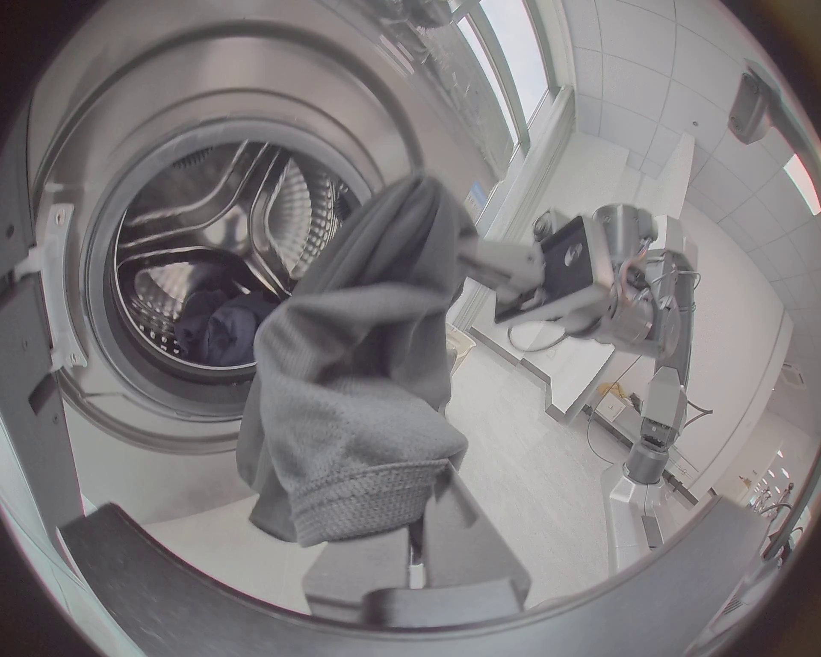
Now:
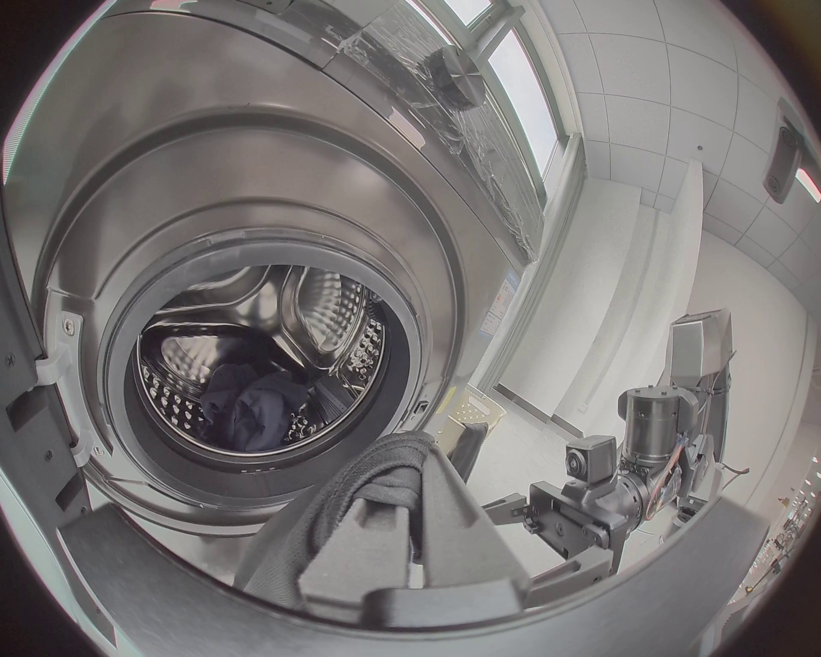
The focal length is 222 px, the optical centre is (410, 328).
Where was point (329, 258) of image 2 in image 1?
[300, 139]
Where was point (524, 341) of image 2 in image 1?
hidden
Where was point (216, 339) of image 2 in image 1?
[188, 267]
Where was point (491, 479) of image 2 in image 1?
[463, 411]
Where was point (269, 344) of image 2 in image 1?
[240, 269]
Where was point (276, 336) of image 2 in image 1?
[247, 261]
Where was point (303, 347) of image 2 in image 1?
[274, 272]
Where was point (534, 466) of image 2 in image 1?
[504, 404]
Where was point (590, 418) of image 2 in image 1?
[557, 363]
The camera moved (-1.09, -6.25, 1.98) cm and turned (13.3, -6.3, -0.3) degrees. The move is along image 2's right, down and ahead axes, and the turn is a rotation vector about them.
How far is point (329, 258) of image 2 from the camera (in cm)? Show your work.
In image 1: (300, 139)
Lens distortion: too large to triangulate
Estimated depth: about 14.4 cm
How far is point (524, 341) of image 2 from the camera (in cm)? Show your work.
In image 1: hidden, so can't triangulate
Estimated depth: about 224.6 cm
